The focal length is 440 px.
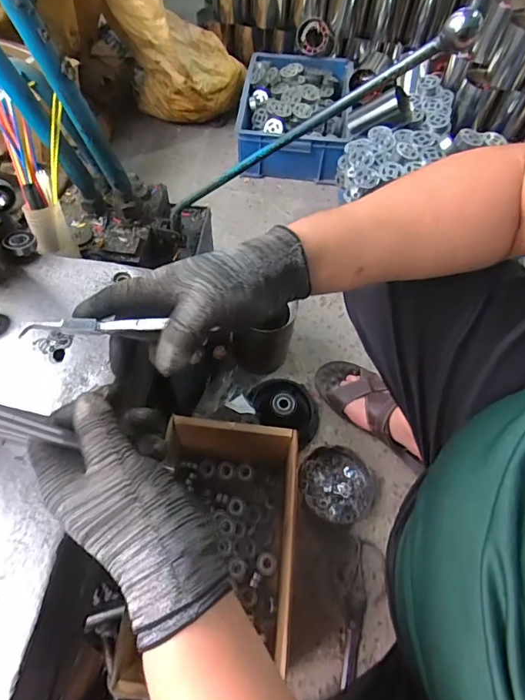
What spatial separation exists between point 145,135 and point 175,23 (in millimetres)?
353

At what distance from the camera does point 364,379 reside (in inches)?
34.90

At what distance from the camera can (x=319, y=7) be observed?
1368 mm

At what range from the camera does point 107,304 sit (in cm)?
33.5

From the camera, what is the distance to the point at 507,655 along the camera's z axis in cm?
29.0

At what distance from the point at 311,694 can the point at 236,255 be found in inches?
26.95

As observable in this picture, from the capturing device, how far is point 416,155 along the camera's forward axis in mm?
901

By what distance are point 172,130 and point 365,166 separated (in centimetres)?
69.8

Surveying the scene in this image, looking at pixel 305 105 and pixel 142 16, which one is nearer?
pixel 142 16

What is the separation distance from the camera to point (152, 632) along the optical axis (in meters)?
0.262

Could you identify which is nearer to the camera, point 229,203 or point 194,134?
point 229,203

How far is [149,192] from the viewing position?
0.658 metres

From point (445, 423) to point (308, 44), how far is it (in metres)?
1.287

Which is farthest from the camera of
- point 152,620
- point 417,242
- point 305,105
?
point 305,105

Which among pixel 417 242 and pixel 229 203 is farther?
pixel 229 203

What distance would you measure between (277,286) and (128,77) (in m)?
1.289

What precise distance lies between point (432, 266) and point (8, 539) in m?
0.415

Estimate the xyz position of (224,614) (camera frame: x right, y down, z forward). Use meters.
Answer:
(-0.024, 0.155, 0.292)

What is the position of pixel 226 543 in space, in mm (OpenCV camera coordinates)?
(-61, 299, 761)

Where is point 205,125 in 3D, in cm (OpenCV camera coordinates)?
(-18.2, -70.9, 129.4)

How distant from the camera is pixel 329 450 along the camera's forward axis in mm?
850

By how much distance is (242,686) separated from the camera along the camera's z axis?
26.7 centimetres

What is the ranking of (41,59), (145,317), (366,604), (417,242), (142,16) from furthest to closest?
(142,16), (366,604), (41,59), (417,242), (145,317)
